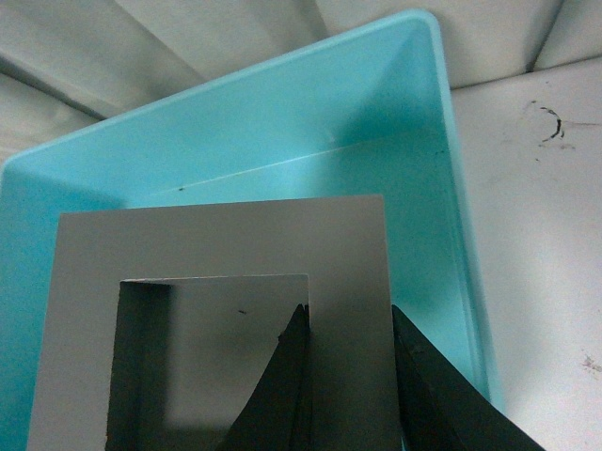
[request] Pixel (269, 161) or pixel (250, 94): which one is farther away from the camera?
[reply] pixel (269, 161)
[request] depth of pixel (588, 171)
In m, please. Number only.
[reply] 0.221
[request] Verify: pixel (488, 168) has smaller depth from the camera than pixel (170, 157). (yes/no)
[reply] yes
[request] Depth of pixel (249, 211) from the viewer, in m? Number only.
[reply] 0.093
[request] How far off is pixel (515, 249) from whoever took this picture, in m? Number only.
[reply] 0.228
